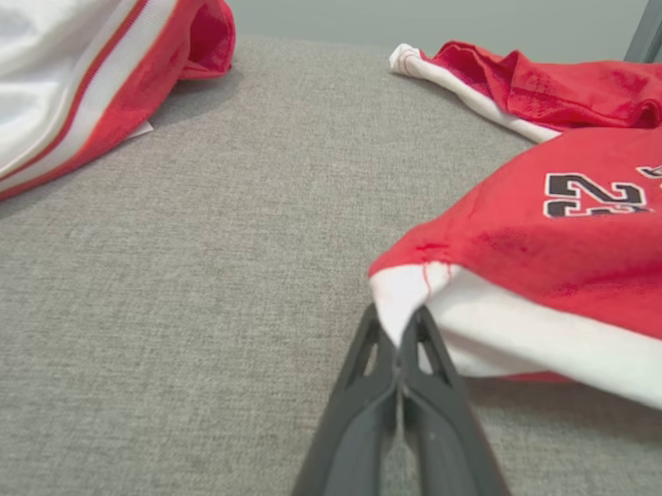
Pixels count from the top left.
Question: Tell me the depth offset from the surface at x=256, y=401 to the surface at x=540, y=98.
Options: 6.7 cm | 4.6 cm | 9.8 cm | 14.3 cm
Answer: 9.8 cm

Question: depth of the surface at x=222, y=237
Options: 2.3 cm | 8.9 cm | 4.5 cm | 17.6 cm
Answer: 17.6 cm

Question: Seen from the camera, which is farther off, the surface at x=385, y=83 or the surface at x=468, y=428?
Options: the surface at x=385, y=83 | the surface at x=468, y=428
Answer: the surface at x=385, y=83

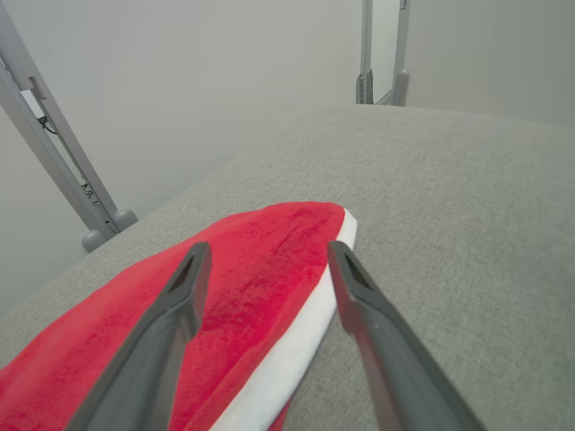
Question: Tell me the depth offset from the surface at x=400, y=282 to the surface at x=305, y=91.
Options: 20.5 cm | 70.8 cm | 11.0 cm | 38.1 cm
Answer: 70.8 cm

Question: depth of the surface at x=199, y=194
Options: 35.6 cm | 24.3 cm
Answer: 35.6 cm

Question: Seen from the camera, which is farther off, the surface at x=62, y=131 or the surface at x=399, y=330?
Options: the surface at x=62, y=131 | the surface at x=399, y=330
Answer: the surface at x=62, y=131

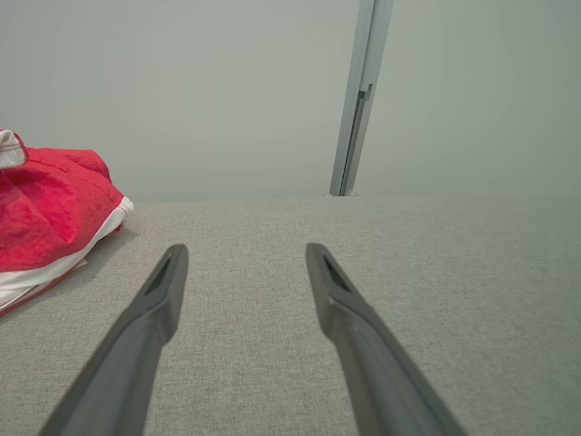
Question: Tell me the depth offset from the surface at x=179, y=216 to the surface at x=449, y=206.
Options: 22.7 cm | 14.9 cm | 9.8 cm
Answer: 9.8 cm

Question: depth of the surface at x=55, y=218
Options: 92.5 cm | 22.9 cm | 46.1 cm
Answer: 22.9 cm

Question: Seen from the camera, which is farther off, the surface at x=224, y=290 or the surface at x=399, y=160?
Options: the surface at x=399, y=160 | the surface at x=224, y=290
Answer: the surface at x=399, y=160

